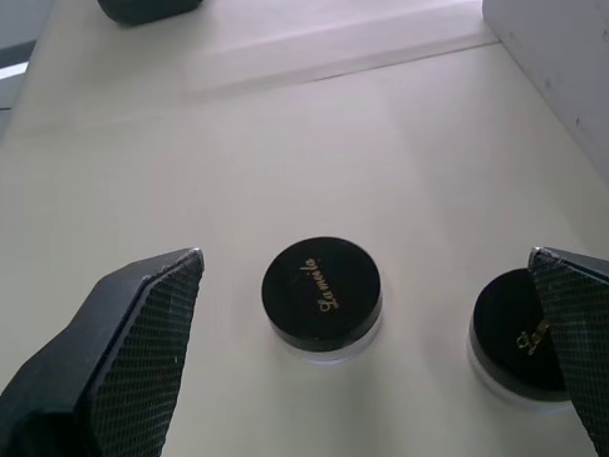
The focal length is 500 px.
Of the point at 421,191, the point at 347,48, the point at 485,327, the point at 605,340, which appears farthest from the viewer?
the point at 347,48

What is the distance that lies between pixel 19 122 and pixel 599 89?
0.386 metres

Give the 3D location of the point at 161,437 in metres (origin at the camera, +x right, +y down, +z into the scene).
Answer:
(-0.022, 0.032, 0.078)

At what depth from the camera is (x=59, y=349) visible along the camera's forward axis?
0.211 feet

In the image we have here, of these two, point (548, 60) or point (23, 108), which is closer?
point (548, 60)

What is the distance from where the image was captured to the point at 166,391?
0.080 meters

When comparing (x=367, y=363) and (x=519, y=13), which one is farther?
(x=519, y=13)

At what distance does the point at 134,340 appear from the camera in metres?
0.068

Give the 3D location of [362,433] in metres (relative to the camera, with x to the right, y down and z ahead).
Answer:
(0.022, 0.078, 0.189)

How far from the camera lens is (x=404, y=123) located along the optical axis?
297 millimetres

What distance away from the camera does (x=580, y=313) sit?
82 millimetres

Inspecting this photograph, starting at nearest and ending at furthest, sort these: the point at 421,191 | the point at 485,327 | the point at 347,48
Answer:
the point at 485,327 < the point at 421,191 < the point at 347,48

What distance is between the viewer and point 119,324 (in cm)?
6.7

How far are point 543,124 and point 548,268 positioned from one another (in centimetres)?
21.4

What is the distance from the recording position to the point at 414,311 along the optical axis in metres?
0.218

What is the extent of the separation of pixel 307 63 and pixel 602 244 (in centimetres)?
22.8

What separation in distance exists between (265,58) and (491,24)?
0.539 ft

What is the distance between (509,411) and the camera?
18.4 cm

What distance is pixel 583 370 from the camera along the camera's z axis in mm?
81

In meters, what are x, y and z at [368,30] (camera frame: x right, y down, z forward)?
(0.048, -0.149, 0.366)

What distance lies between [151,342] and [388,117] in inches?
10.11

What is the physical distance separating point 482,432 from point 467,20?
29.0 centimetres

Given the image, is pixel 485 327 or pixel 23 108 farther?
pixel 23 108
